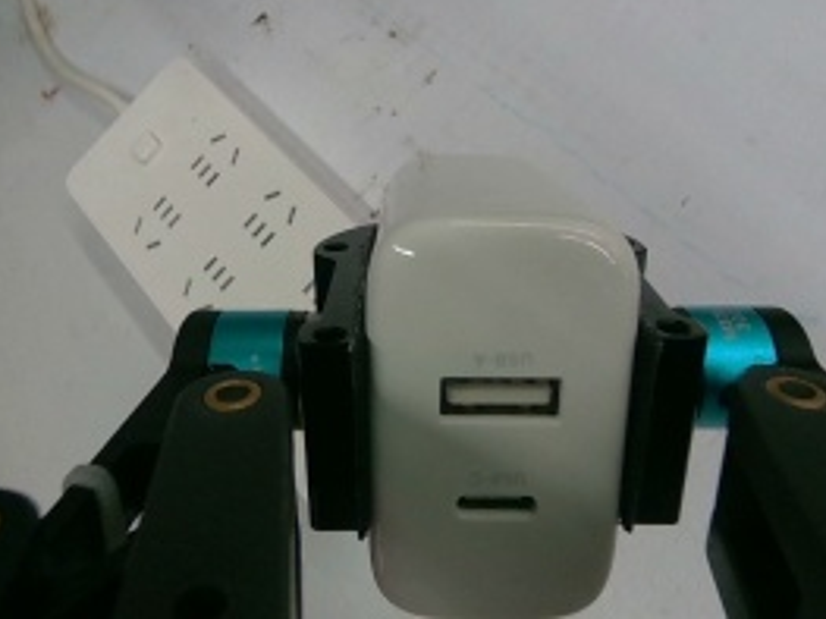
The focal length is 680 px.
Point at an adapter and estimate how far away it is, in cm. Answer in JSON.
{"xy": [507, 281], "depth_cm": 7.6}
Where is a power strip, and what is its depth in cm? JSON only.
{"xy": [208, 199], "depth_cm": 29.9}
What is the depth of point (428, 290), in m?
0.08
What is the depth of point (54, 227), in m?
0.36
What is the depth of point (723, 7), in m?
0.28
